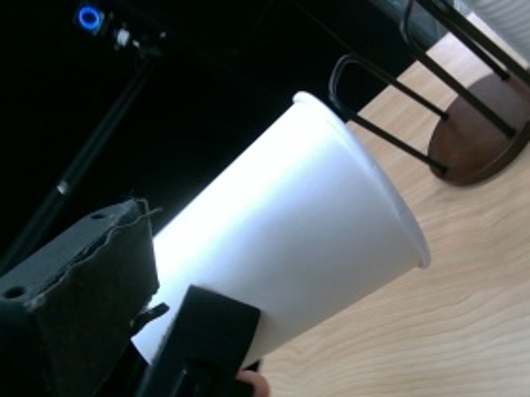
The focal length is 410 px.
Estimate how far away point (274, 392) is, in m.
0.44
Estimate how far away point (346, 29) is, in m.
1.38
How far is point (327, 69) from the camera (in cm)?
144.7
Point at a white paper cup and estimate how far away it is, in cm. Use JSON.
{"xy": [295, 234], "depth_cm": 12.2}
